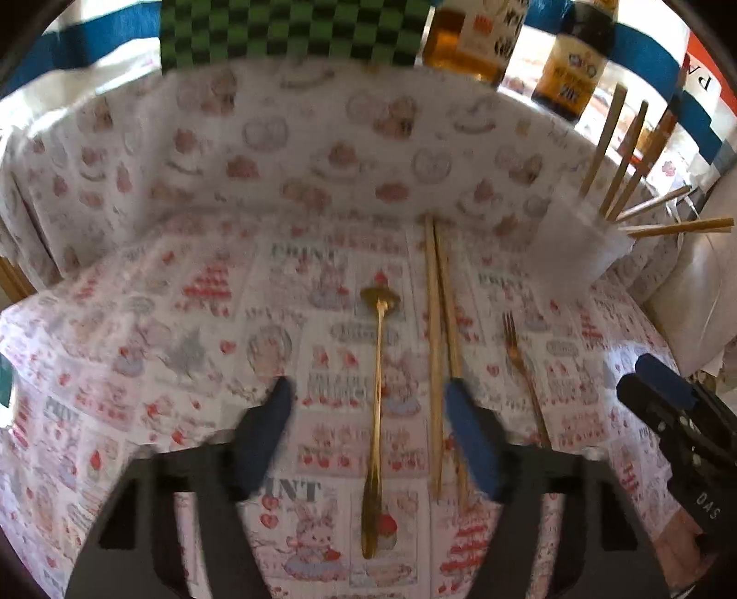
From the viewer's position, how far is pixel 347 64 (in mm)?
138

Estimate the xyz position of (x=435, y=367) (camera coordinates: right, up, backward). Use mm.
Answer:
(43, -37, -171)

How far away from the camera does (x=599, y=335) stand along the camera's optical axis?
22.5 centimetres

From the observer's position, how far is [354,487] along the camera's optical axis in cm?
12.5

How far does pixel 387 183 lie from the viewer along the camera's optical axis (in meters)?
0.222

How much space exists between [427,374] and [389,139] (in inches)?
6.73

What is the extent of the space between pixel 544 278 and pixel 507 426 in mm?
157

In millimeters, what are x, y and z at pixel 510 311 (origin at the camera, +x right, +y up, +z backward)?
(121, -3, -218)

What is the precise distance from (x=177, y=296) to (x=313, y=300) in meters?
0.103

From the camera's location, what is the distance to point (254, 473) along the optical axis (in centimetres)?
6.7

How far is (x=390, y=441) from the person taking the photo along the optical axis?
0.468ft

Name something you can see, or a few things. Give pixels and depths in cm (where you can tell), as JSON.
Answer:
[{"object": "counter", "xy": [138, 345], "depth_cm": 14.3}, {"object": "clear cup", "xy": [574, 248]}, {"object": "gold spoon", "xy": [376, 415], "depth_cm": 15.1}, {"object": "gold fork", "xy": [522, 368], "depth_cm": 18.5}]

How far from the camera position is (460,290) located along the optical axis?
0.220 meters

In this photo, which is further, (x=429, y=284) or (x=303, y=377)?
(x=429, y=284)

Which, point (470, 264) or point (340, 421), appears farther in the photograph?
point (470, 264)

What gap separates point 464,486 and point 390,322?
11.6cm

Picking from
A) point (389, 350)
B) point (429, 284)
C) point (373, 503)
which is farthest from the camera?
point (429, 284)

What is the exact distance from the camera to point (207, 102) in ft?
0.464
